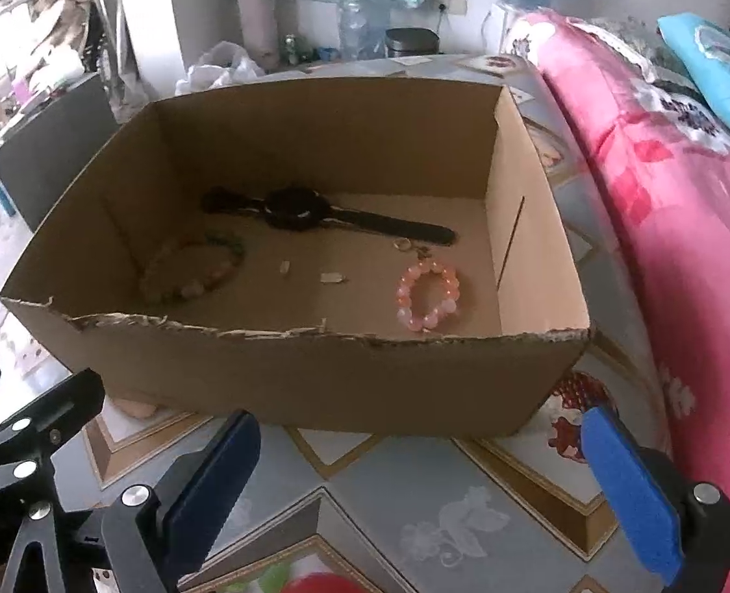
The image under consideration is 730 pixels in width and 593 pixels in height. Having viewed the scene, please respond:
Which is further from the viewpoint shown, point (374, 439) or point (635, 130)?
point (635, 130)

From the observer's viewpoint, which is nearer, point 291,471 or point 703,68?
point 291,471

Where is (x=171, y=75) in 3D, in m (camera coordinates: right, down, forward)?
(-0.965, -1.041, 1.536)

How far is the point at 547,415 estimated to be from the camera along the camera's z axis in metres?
0.22

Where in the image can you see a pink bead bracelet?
(429, 295)

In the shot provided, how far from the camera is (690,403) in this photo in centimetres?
22.7

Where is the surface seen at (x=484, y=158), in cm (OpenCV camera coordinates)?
(9.7, -11.7, 31.0)

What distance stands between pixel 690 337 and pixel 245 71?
72.47 inches

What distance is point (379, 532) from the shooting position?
0.19 meters

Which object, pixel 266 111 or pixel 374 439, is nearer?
pixel 374 439

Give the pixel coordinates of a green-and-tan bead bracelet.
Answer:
[192, 269]

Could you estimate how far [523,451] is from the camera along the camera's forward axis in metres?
0.21

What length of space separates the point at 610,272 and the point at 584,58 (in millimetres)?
491

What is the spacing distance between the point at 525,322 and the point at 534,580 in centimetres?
14.7

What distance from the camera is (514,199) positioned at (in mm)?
239

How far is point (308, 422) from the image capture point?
0.21m

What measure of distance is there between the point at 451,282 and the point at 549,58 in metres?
0.59

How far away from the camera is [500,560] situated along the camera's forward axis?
170 mm

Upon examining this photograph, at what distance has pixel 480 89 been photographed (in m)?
0.26

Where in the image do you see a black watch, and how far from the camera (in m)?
[299, 211], 0.328 m
